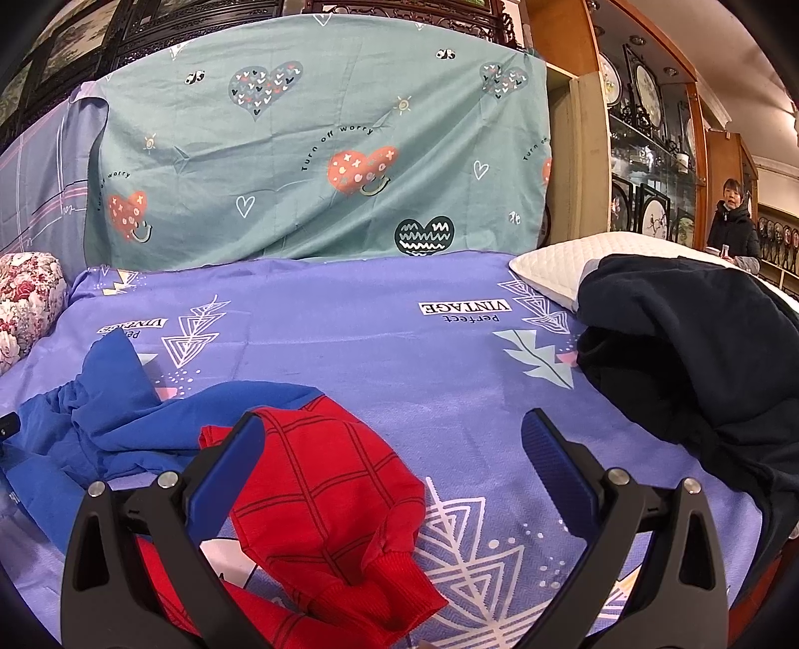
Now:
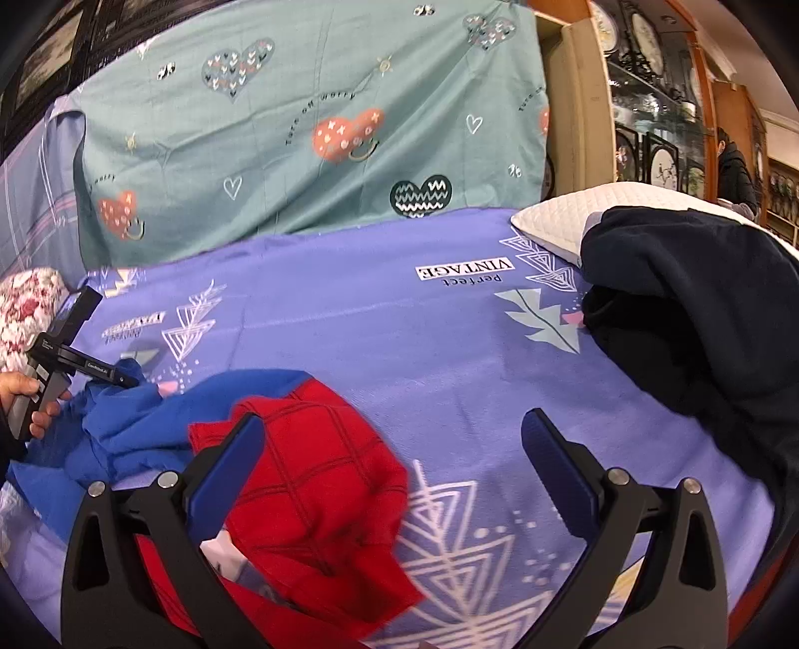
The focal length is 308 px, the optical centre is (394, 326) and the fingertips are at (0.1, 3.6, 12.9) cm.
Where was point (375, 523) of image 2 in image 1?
[395, 533]
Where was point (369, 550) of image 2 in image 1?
[390, 559]
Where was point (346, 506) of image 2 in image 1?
[363, 517]
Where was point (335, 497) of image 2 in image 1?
[352, 507]
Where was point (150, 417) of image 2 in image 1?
[149, 417]
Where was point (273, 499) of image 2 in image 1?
[288, 508]
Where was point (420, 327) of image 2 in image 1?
[423, 358]
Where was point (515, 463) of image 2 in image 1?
[520, 482]
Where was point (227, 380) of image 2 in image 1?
[236, 389]
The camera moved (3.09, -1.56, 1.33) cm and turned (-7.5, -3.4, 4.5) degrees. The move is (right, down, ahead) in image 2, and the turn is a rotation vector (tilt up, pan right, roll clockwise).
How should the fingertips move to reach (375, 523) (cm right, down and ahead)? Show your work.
Match in image 1: (395, 533)
Lens distortion: too large to triangulate
Estimated depth ≈ 16.0 cm
Right of the camera ≈ -1.2 cm
Down from the camera ≈ 12.0 cm
From the fingertips = (right, down, depth) - fingertips = (-1.2, 12.0, 16.0) - (0.1, 3.6, 12.9) = (-1.3, 8.4, 3.1) cm
Between the fingers? no
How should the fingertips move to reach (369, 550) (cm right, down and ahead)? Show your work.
Match in image 1: (390, 559)
Lens distortion: too large to triangulate
Estimated depth ≈ 14.3 cm
Right of the camera ≈ -1.5 cm
Down from the camera ≈ 13.0 cm
From the fingertips = (right, down, depth) - fingertips = (-1.5, 13.0, 14.3) - (0.1, 3.6, 12.9) = (-1.6, 9.4, 1.4) cm
Between the fingers? no
